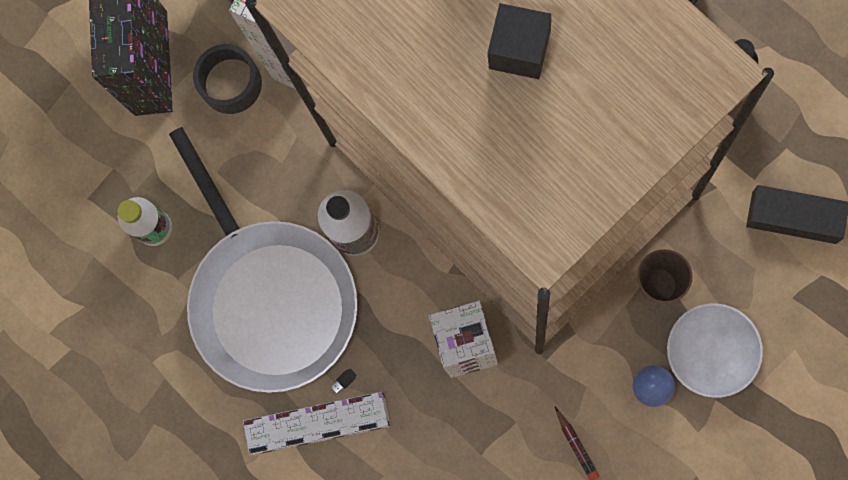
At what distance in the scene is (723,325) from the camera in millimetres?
1858

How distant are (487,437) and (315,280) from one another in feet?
1.080

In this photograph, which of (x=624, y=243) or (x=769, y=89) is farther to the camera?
(x=769, y=89)

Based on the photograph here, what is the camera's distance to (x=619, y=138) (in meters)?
1.320

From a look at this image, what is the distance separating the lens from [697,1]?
6.392ft

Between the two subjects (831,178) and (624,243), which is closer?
(624,243)

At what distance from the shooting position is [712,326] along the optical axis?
1861 mm

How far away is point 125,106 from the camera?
1.932 metres

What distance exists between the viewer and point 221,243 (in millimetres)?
1896

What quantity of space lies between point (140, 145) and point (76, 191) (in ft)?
0.377

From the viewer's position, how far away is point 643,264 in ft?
5.933

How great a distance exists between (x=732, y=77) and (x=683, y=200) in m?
0.579

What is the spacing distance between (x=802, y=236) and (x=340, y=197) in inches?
25.49

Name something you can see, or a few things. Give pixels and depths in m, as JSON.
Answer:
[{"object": "cube", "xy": [519, 41], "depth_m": 1.292}, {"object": "block", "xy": [797, 214], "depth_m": 1.836}]

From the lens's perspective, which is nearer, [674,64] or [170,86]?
[674,64]

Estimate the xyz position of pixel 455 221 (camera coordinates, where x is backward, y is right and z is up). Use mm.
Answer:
(-1515, 35, 21)

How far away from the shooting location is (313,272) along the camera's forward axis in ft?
6.294

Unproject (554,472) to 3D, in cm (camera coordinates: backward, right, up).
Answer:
(-184.8, 17.9, -32.0)
